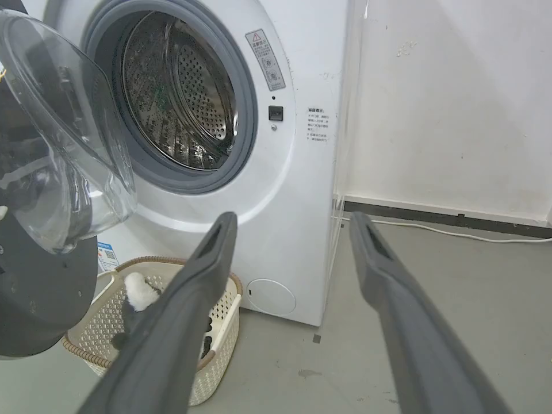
Q: Judging from the image, how far is the spot at [410, 112] from the spot at [130, 293] in millimeters?
A: 866
Q: The spot at [536, 247] or the spot at [339, 303], farther from camera?
A: spot at [536, 247]
Q: Tell me how far into the scene the spot at [130, 293] sits, measured from the camera. In millimeters, please.
A: 582
Q: Range to the spot at [453, 69] in millimeters?
A: 733
